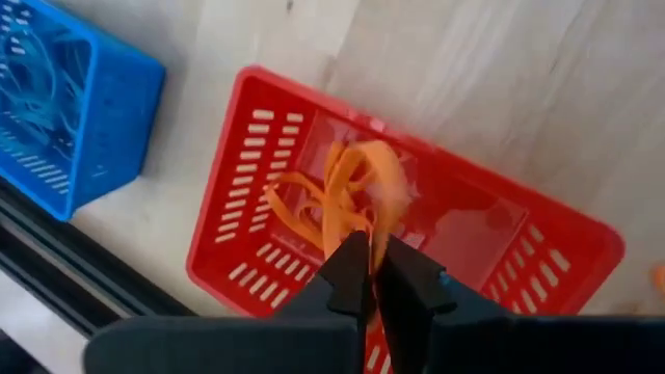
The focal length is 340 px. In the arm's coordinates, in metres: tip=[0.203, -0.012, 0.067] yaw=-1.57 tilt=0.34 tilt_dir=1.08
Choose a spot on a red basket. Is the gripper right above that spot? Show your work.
Red basket: at (530, 252)
Where the gripper would land: (398, 198)
Gap right in the image ≈ 0.062 m
Gap up in the image ≈ -0.017 m
Image right, in the arm's axes = (cos(yaw), sin(yaw)) = (cos(-1.57), sin(-1.57)) = (0.001, -1.000)
Image up, in the arm's axes = (-sin(yaw), cos(yaw)) = (1.000, 0.001)
Move = gap right × image right + gap up × image up = 0.062 × (0.001, -1.000) + (-0.017) × (1.000, 0.001) = (-0.017, -0.062) m
Goal = tip + move = (0.203, -0.012) + (-0.017, -0.062) = (0.186, -0.074) m
Distance to move = √((-0.017)² + (-0.062)²) = 0.064 m
Lined up (within 0.02 m)? 0.064 ≥ 0.02, so no
